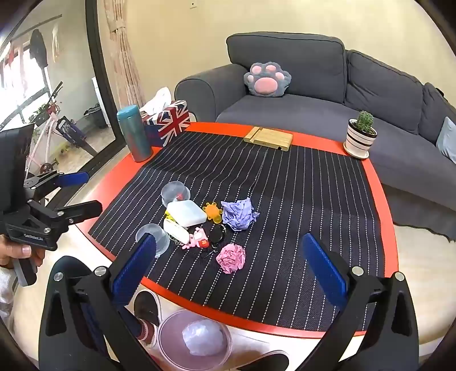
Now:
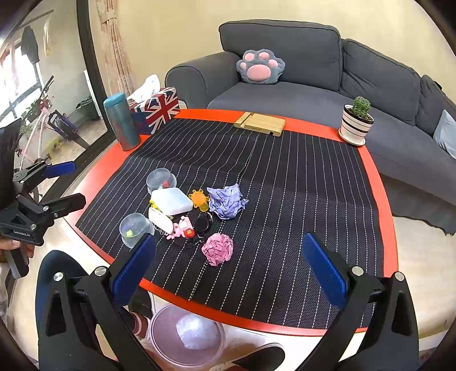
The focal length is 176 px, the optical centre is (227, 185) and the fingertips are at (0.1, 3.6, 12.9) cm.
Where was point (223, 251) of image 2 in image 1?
[237, 260]
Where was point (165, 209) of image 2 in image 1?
[181, 221]
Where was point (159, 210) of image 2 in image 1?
[175, 221]
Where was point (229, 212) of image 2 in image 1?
[242, 224]
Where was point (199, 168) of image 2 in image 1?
[212, 182]
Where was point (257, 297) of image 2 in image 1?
[267, 302]
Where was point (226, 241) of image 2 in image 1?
[239, 251]
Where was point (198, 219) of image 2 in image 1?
[211, 230]
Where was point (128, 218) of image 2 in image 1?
[143, 228]
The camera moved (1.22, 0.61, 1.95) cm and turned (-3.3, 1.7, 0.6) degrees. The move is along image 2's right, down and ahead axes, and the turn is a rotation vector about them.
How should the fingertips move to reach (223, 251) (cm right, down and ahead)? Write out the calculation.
Match in image 1: (237, 260)
Lens distortion: small
Without the rotation = (237, 260) rotated by (3.3, -1.7, -0.6) degrees = (232, 248)
Shift in x = 232 − 223 = 9 px, too small to triangulate
Depth ≈ 21.1 cm
Right of the camera ≈ -0.5 cm
Down from the camera ≈ 8.4 cm
From the fingertips = (right, down, depth) − fingertips = (-0.5, 8.4, 21.1) − (0.1, 3.6, 12.9) = (-0.6, 4.8, 8.2) cm
Between the fingers? no
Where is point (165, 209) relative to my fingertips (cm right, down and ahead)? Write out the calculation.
Match in image 1: (181, 221)
Lens distortion: too large to triangulate
Depth ≈ 24.9 cm
Right of the camera ≈ -9.2 cm
Down from the camera ≈ 3.6 cm
From the fingertips = (right, down, depth) − fingertips = (-9.2, 3.6, 24.9) − (0.1, 3.6, 12.9) = (-9.3, 0.0, 12.0) cm
Between the fingers? no
